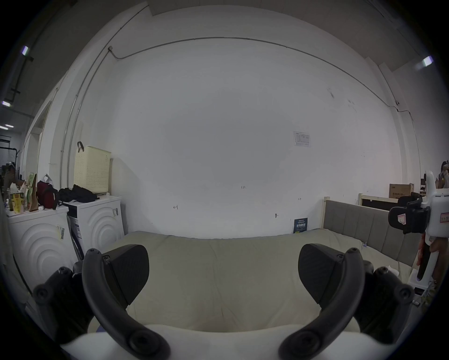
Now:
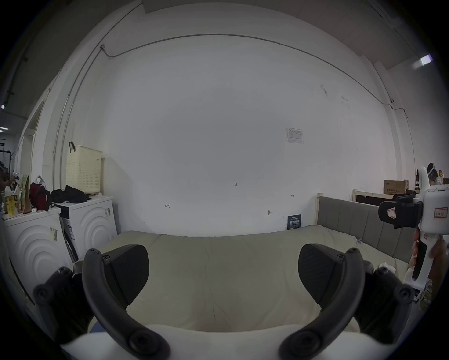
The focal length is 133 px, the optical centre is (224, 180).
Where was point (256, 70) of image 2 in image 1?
[264, 73]
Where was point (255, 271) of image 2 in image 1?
[262, 272]
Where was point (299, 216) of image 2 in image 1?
[305, 219]
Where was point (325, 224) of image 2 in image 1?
[331, 228]
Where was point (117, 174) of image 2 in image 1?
[125, 174]
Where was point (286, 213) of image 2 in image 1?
[293, 216]
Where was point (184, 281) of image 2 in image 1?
[192, 282]
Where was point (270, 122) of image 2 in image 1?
[278, 126]
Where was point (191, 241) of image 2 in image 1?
[198, 242]
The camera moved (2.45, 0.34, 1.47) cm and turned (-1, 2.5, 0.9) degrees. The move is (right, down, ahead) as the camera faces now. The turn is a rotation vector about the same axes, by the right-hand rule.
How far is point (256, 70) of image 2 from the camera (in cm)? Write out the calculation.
In image 1: (264, 73)
Lens distortion: too large to triangulate
Depth ≈ 118.9 cm
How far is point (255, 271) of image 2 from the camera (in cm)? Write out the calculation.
In image 1: (262, 272)
Lens distortion: too large to triangulate
Depth ≈ 61.2 cm
